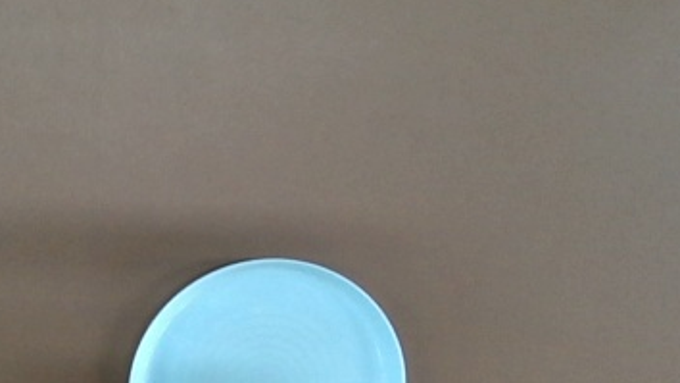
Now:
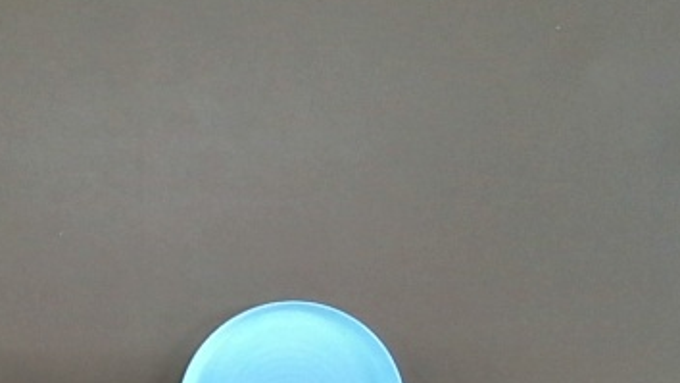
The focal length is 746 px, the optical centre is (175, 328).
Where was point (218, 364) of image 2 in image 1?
[183, 329]
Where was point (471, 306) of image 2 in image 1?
[495, 275]
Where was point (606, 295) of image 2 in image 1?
[652, 272]
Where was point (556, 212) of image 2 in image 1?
[612, 167]
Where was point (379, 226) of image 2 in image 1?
[398, 167]
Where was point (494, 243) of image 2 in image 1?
[533, 200]
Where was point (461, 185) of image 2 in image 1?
[505, 124]
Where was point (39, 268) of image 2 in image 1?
out of view
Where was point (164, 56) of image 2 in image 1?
out of view
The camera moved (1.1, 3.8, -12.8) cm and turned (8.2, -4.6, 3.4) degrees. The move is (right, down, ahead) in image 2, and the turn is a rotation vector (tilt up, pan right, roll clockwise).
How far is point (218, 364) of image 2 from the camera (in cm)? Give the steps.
Match in image 1: (183, 329)
Lens distortion: small
Without the rotation = (183, 329) rotated by (-8.2, 4.6, -3.4) degrees = (247, 434)
Shift in y = 434 − 364 = 70 px
Pixels from centre = 434 − 328 = 106 px
Depth = (focal length × move down − pixels from centre × move ahead) ÷ shift = (746 × 3.8 − 106 × (-12.8)) ÷ 70 = (2834.8 − (-1356.8)) ÷ 70 = 4191.6 ÷ 70 = 59.9 cm
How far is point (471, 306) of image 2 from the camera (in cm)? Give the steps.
Match in image 1: (495, 275)
Lens distortion: small
Without the rotation = (495, 275) rotated by (-8.2, 4.6, -3.4) degrees = (567, 361)
Shift in x = 567 − 471 = 96 px
Pixels from centre = 567 − 175 = 392 px
Depth = (focal length × move right − pixels from centre × move ahead) ÷ shift = (746 × 1.1 − 392 × (-12.8)) ÷ 96 = (820.6 − (-5017.6)) ÷ 96 = 5838.2 ÷ 96 = 60.8 cm
